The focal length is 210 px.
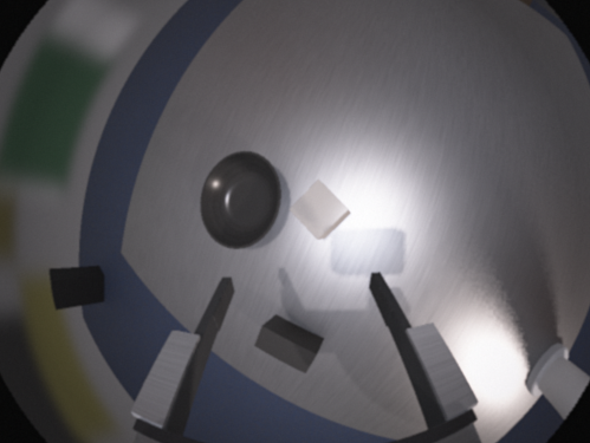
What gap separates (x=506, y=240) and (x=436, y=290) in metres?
0.10

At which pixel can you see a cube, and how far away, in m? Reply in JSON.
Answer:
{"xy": [319, 210], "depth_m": 0.177}

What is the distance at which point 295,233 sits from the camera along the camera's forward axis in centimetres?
22.3

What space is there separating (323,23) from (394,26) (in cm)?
11.4

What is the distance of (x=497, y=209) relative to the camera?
0.15 m

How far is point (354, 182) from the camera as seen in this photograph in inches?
8.05

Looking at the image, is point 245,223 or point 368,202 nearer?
point 368,202

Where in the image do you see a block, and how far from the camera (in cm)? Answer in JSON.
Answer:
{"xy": [289, 343], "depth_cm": 18.2}

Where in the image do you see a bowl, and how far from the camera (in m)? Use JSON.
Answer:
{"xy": [240, 200], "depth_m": 0.243}

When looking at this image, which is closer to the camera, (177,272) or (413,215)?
(413,215)

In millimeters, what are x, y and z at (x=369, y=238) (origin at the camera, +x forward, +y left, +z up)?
(197, -74, -16)

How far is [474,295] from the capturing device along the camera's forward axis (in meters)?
0.15

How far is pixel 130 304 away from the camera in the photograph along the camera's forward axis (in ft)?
5.47

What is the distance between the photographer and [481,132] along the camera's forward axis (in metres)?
0.15

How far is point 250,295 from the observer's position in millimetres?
238

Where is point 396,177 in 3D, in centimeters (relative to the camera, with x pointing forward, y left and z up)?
(19.0, -10.3, 4.5)

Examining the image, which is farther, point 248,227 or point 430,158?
point 248,227

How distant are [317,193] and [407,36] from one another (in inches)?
11.14

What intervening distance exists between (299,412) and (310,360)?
1.45m

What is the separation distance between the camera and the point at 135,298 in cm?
162.1
